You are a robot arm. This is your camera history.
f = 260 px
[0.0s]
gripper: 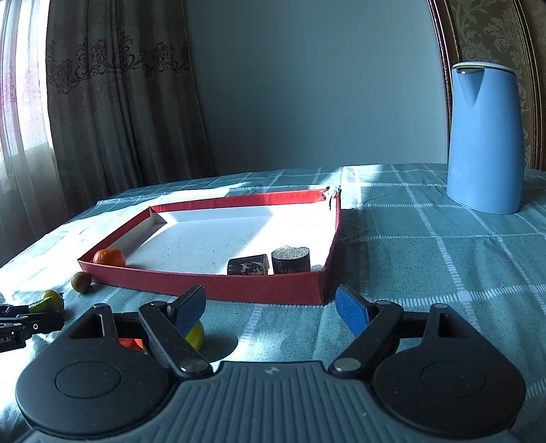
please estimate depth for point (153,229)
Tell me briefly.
42.0 centimeters.
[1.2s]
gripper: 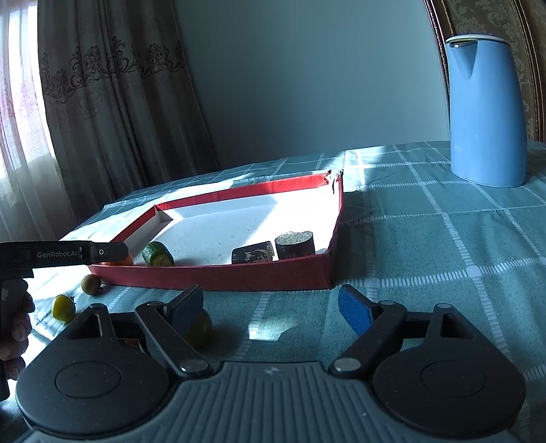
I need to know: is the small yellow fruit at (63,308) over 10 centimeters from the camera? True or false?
true
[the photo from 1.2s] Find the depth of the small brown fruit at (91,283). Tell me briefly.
Somewhere near 26.8 centimeters.
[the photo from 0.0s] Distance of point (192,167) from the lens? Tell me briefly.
Roughly 137.2 centimeters from the viewpoint.
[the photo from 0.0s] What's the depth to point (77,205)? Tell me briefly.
About 86.5 centimeters.
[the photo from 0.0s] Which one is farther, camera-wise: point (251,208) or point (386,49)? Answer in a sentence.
Point (386,49) is further away.
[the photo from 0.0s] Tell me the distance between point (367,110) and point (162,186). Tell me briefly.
About 83.6 centimeters apart.
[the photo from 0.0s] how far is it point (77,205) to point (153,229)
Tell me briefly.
Approximately 75.4 centimeters.
